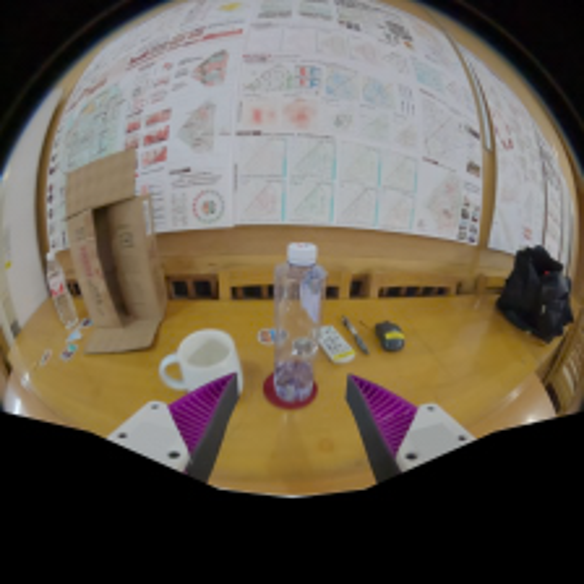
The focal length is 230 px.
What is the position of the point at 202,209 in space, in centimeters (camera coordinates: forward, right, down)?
(51.4, -22.6, -20.3)

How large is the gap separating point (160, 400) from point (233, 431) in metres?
0.139

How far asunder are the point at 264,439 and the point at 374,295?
1.654 feet

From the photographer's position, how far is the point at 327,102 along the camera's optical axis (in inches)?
16.43

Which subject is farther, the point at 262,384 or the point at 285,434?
the point at 262,384

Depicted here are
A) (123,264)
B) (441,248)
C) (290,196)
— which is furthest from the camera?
(441,248)

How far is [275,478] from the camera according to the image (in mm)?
213

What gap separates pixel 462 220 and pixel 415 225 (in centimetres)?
21.5

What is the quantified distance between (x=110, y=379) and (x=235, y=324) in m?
0.316

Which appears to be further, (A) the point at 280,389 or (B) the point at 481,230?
(B) the point at 481,230

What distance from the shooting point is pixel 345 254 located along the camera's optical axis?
24.74 inches

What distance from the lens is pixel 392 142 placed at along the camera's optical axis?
0.468 metres

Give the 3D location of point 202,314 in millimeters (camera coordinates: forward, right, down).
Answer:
(535, -224, 57)

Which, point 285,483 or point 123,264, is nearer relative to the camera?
point 285,483

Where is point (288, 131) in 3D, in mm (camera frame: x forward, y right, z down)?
(453, -10, -385)

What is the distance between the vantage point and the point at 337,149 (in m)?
0.480

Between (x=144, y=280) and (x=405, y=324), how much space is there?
2.072 feet

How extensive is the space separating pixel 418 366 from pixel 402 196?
44.3 cm

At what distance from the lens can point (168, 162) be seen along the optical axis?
1.472 ft

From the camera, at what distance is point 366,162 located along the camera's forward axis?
1.632 ft

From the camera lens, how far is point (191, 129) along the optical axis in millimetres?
416

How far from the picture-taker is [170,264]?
60.1 centimetres

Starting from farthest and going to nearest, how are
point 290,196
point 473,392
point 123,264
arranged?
point 290,196
point 123,264
point 473,392
